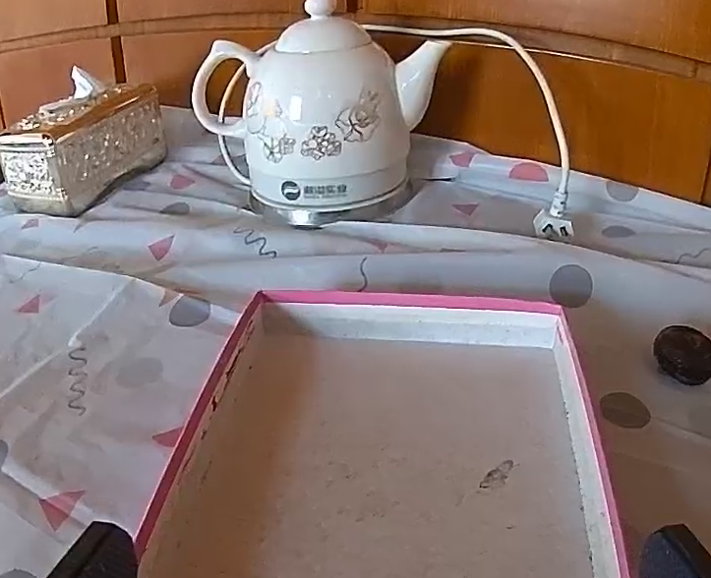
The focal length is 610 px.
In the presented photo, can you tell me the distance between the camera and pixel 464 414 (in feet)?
1.024

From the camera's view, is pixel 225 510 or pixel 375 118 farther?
pixel 375 118

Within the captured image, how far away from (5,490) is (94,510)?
6.0 cm

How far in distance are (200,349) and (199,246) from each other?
0.139m

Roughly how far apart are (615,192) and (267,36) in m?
0.423

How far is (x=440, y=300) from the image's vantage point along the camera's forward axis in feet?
1.185

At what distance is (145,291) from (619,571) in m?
0.360

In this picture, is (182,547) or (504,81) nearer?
(182,547)

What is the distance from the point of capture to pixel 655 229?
498 mm

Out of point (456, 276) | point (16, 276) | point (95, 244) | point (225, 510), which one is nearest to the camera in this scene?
point (225, 510)

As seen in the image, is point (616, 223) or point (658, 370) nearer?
point (658, 370)

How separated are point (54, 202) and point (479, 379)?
1.580 ft

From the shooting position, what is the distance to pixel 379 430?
0.998ft

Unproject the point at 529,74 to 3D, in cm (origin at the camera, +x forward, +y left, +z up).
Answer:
(54.0, -16.4, 21.0)

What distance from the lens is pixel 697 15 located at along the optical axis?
434 mm

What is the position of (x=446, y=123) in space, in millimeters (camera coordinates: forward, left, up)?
(605, -93, 172)

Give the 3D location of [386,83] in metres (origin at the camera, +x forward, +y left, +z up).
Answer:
(0.494, -0.025, 0.176)

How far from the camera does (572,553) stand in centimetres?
23.2

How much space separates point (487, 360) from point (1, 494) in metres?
0.287

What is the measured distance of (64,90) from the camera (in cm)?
86.5

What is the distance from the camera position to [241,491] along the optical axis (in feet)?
0.887

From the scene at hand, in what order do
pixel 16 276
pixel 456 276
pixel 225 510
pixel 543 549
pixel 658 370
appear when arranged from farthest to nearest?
1. pixel 16 276
2. pixel 456 276
3. pixel 658 370
4. pixel 225 510
5. pixel 543 549

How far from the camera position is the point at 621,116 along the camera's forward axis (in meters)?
0.516
